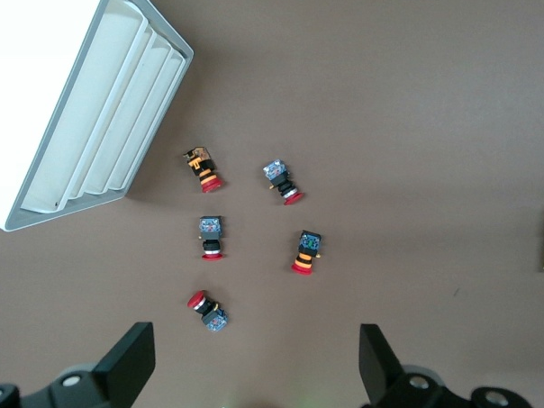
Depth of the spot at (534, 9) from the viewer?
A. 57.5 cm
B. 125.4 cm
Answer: A. 57.5 cm
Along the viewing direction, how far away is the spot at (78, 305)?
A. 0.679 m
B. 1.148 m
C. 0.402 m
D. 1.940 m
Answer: A. 0.679 m
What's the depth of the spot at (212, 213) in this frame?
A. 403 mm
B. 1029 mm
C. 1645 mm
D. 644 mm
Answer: D. 644 mm
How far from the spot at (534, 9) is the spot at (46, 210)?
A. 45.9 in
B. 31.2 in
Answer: B. 31.2 in
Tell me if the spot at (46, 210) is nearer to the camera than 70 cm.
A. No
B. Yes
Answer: B. Yes
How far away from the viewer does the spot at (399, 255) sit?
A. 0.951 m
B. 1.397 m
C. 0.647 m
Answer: C. 0.647 m
